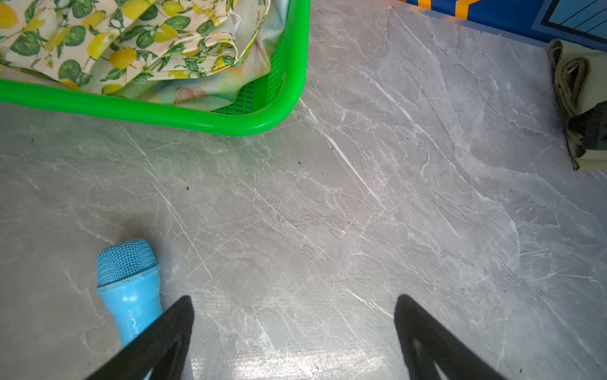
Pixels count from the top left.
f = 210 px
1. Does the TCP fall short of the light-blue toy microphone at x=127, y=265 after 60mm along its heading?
Yes
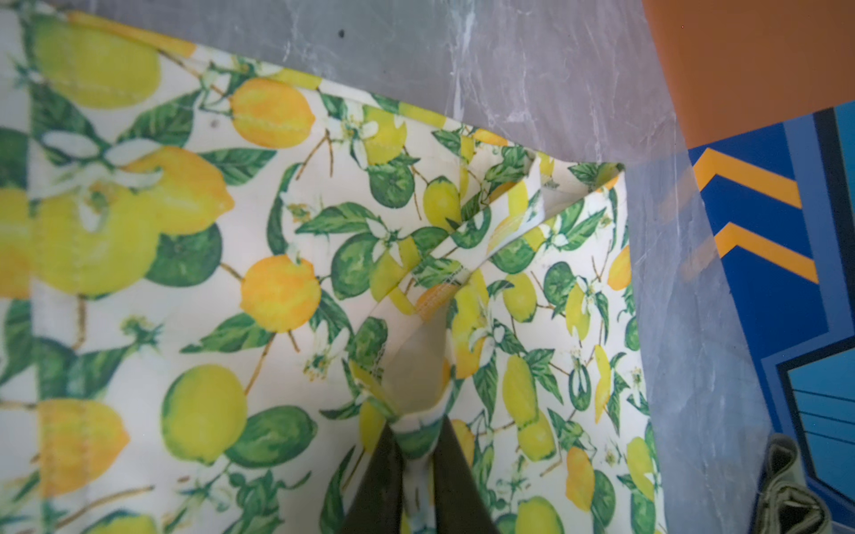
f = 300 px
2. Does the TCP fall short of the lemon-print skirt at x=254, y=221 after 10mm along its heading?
Yes
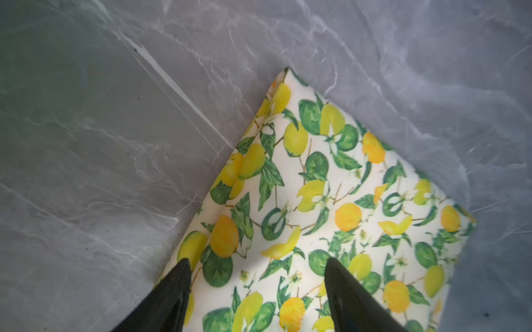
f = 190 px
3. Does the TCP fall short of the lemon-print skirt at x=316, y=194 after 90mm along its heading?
No
